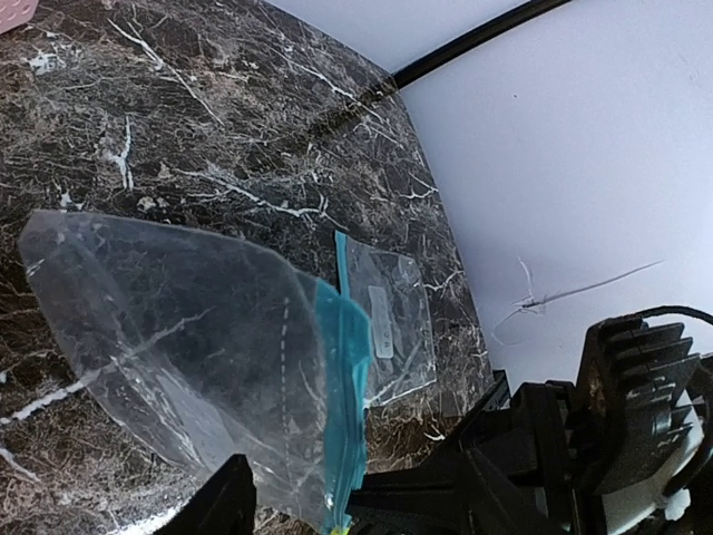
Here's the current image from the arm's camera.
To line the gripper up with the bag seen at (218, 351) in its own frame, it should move 10.1 cm left and 8.3 cm down.
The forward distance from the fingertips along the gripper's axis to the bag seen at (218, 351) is 16.3 cm.
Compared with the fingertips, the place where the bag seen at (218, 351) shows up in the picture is higher.
